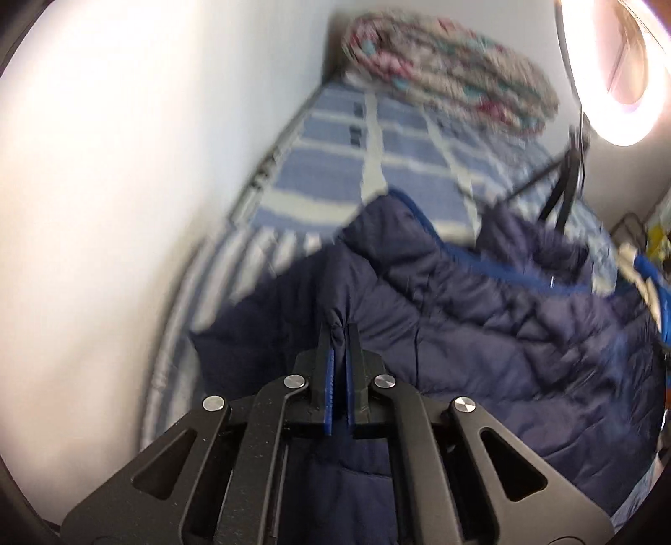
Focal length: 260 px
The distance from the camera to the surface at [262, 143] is 32.6cm.
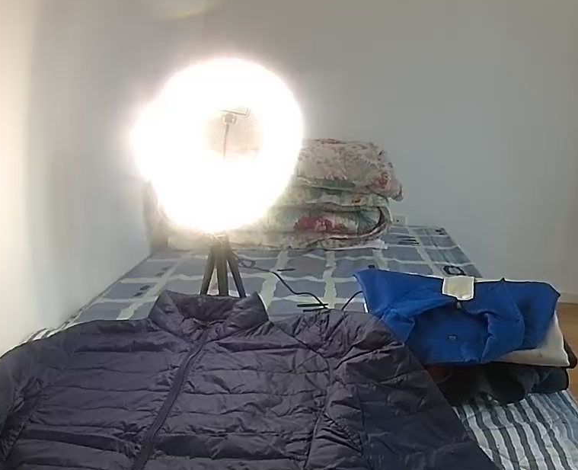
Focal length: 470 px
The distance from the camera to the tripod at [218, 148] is 93.0cm.
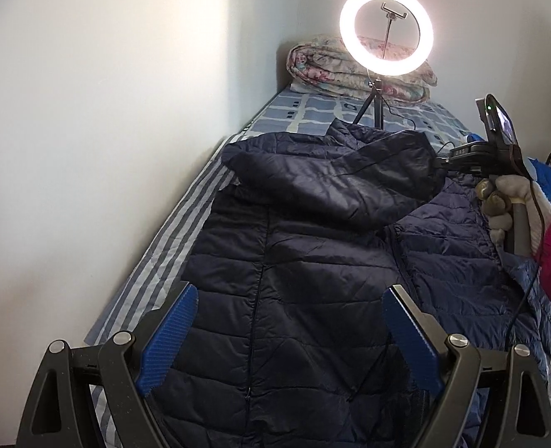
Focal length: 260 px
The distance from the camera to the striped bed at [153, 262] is 35.5cm.
